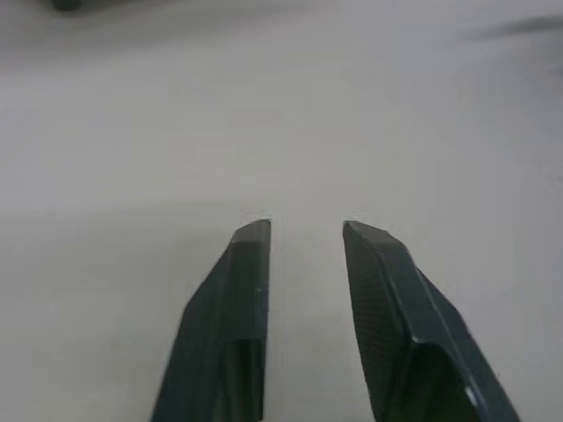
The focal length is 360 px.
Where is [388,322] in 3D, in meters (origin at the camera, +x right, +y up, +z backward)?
(0.019, -0.020, -0.063)

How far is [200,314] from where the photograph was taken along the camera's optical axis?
0.064 m

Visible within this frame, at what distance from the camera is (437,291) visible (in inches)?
2.65

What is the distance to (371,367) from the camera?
0.238ft

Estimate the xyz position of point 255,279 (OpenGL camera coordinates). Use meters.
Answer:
(-0.005, -0.013, -0.067)

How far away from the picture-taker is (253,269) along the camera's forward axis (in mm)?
69

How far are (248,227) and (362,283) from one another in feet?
0.094

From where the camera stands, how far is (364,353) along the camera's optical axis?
3.02 inches

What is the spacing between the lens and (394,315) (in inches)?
2.42

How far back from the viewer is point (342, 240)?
8.1 cm

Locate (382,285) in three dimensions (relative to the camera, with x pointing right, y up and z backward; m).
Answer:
(0.019, -0.014, -0.066)

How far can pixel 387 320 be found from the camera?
6.4 centimetres

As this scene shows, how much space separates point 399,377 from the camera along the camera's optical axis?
6.0 centimetres
